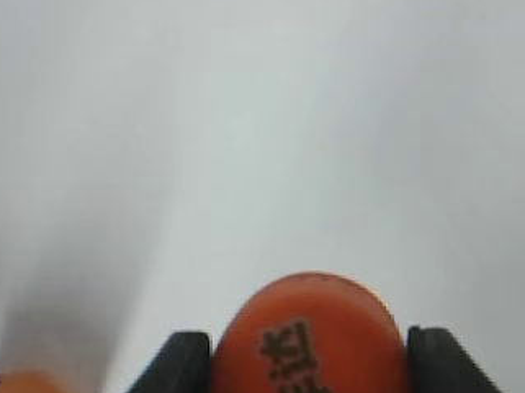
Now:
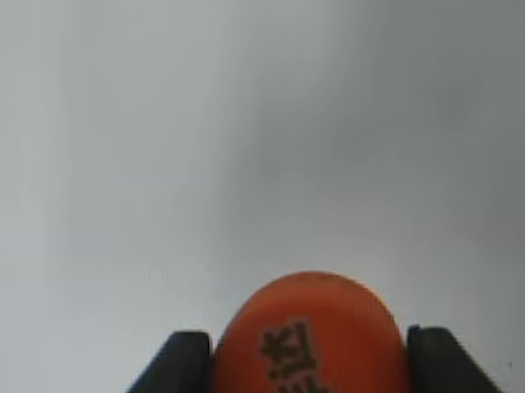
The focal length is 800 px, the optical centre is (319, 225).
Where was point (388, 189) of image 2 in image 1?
[517, 282]
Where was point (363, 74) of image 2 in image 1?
[515, 239]
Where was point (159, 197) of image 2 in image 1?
[431, 268]
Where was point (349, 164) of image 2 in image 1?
[504, 270]
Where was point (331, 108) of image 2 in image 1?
[501, 249]
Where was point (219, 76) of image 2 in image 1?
[463, 229]
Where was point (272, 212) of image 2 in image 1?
[473, 281]
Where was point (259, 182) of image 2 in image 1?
[470, 270]
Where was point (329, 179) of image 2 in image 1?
[496, 274]
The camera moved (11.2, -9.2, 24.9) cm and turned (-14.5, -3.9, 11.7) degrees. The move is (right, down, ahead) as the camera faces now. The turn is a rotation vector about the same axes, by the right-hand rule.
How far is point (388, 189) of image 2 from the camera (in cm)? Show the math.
Same point in image 1: (517, 282)
Lens distortion: small
Corrected for the turn = (517, 282) rotated by (14.5, 3.9, -11.7) degrees = (567, 29)
Disparity in x = 567 − 388 = 179 px
Pixels from centre = 567 − 319 = 248 px
Depth = (focal length × move right − pixels from centre × move ahead) ÷ disparity = (800 × 11.2 − 248 × 24.9) ÷ 179 = (8960 − 6175.2) ÷ 179 = 2784.8 ÷ 179 = 15.6 cm
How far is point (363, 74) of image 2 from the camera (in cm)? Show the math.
Same point in image 1: (515, 239)
Lens distortion: small
Corrected for the turn = (515, 239) rotated by (14.5, 3.9, -11.7) degrees = (559, -16)
Disparity in x = 559 − 363 = 196 px
Pixels from centre = 559 − 319 = 240 px
Depth = (focal length × move right − pixels from centre × move ahead) ÷ disparity = (800 × 11.2 − 240 × 24.9) ÷ 196 = (8960 − 5976) ÷ 196 = 2984 ÷ 196 = 15.2 cm
